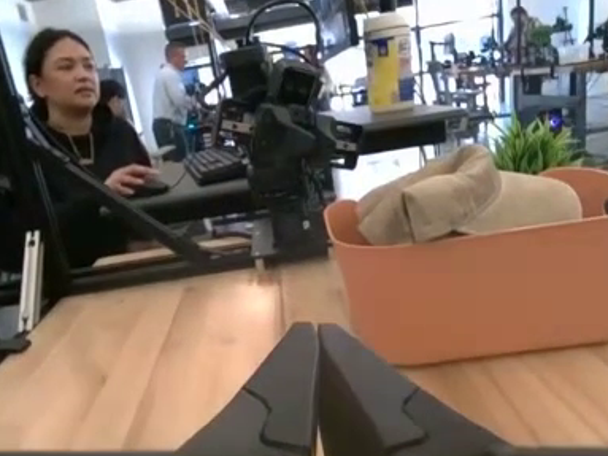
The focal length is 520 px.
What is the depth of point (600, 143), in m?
4.45
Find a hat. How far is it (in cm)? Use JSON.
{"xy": [457, 197], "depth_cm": 38.7}
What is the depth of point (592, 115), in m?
4.55
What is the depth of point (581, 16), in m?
4.35
